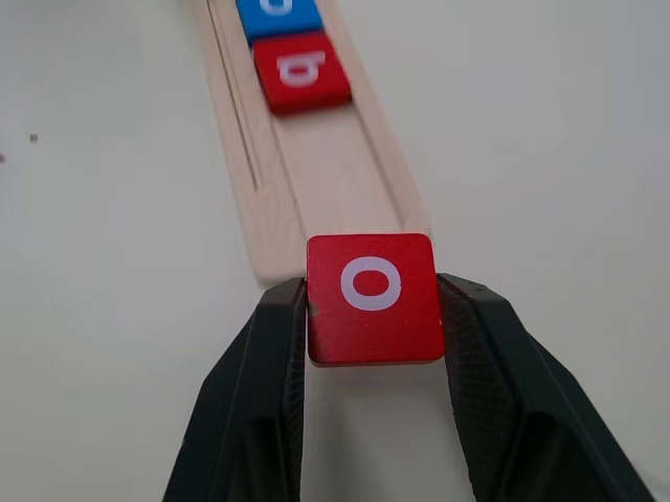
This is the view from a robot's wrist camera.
### From this vantage point, how far off is the wooden tray?
Approximately 0.154 meters.

### Please check if the red block @ x=373, y=297's width goes beyond 0.06 meters.
nope

### Which is farther from the spot the photo was taken from, the blue block @ x=266, y=18 or the red block @ x=373, y=297?
It's the blue block.

